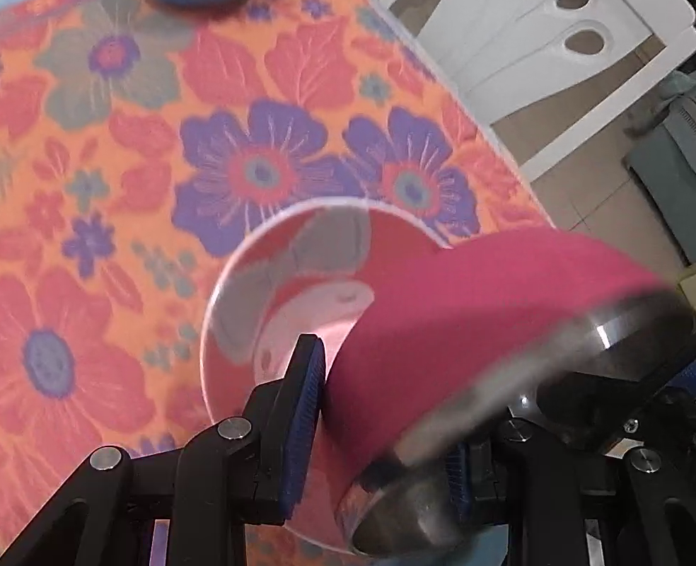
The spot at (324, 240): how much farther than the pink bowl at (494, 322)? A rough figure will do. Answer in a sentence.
Subtracting the depth of the pink bowl at (494, 322) from that of the spot at (324, 240) gives 0.09 meters.
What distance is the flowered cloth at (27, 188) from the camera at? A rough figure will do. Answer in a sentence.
The flowered cloth at (27, 188) appears at a camera distance of 0.20 meters.
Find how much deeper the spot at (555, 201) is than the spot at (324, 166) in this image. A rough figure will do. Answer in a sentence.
Relative to the camera, the spot at (555, 201) is deeper than the spot at (324, 166) by 1.15 meters.
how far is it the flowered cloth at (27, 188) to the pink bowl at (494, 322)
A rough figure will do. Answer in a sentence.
Going straight from the flowered cloth at (27, 188) to the pink bowl at (494, 322) covers 0.25 meters.
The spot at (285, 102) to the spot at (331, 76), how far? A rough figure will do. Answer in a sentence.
Taking depth into account, the spot at (285, 102) and the spot at (331, 76) are 0.04 meters apart.
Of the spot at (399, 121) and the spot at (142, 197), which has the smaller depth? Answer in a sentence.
Comparing the spot at (399, 121) with the spot at (142, 197), the nearer to the camera is the spot at (142, 197).
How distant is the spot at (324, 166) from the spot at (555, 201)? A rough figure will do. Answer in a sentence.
The distance from the spot at (555, 201) to the spot at (324, 166) is 1.39 meters.
